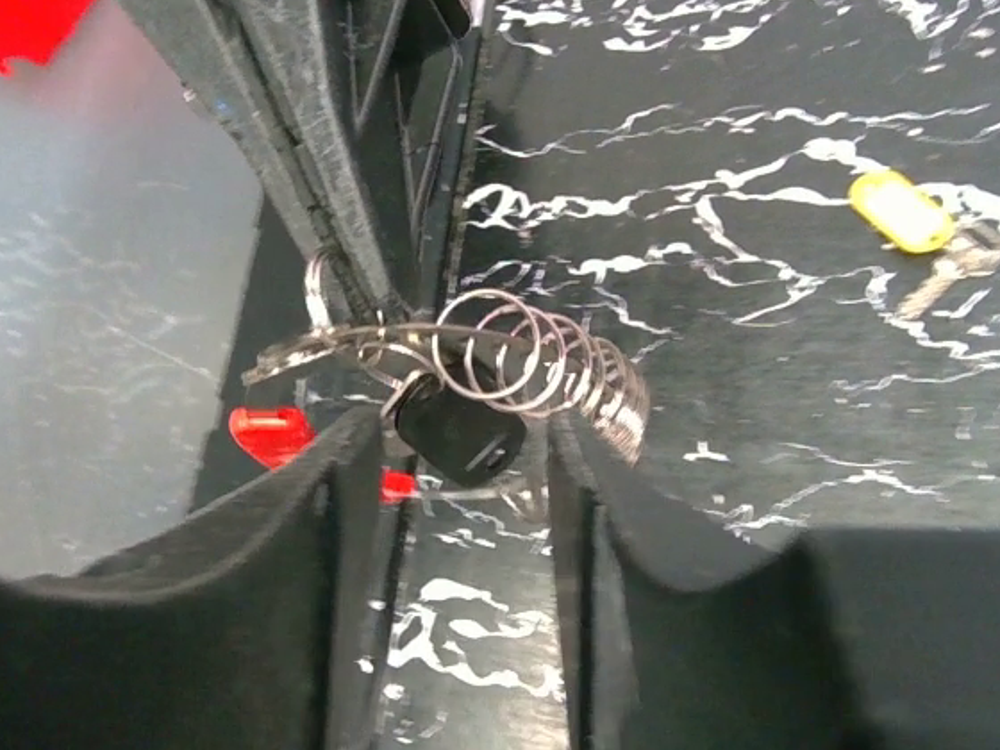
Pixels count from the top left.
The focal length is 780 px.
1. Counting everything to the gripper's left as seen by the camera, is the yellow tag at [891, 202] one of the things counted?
no
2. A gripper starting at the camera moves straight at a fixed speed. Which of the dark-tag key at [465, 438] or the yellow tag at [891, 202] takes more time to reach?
the yellow tag
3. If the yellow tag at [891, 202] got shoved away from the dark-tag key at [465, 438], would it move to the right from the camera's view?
yes
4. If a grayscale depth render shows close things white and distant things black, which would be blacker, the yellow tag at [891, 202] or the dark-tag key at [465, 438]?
the yellow tag
